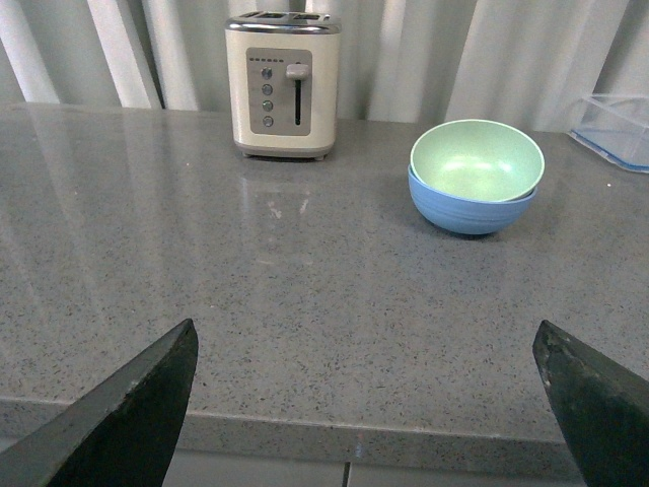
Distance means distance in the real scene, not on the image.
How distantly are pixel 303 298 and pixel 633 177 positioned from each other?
1.917 feet

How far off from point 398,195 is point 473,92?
379 mm

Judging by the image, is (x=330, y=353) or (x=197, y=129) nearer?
(x=330, y=353)

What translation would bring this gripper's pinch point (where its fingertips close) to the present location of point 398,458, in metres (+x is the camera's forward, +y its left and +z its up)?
(0.145, -0.036, -0.106)

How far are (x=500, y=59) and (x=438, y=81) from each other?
0.11m

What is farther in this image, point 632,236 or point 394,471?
point 632,236

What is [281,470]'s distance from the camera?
0.837ft

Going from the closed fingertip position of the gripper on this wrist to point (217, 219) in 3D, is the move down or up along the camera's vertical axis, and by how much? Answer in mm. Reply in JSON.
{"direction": "up", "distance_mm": 54}

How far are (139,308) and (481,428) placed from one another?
0.26 meters

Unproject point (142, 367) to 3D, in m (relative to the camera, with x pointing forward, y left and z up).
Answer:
(0.079, 0.036, -0.023)

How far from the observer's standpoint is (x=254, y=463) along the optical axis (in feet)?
0.84

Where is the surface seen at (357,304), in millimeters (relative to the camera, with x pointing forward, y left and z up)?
(332, -27, -45)

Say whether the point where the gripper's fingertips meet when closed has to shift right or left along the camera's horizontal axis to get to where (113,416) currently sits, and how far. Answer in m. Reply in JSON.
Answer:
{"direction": "left", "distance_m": 0.044}

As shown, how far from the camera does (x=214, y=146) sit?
2.171ft

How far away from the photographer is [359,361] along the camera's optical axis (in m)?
0.28

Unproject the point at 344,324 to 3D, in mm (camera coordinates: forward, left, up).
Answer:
(312, -15, -58)

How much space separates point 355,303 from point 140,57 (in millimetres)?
708

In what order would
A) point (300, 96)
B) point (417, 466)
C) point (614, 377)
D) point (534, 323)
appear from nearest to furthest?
point (614, 377)
point (417, 466)
point (534, 323)
point (300, 96)

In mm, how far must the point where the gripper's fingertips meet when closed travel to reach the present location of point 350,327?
211

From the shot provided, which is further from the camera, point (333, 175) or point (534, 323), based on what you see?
point (333, 175)

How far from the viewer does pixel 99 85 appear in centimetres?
82.5

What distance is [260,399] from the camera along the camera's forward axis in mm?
252

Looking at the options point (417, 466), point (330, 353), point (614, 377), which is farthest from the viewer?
point (330, 353)

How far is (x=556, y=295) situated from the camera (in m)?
0.35

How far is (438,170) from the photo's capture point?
46.1 centimetres

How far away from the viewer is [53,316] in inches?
12.14

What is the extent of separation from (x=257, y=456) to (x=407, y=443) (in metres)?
0.10
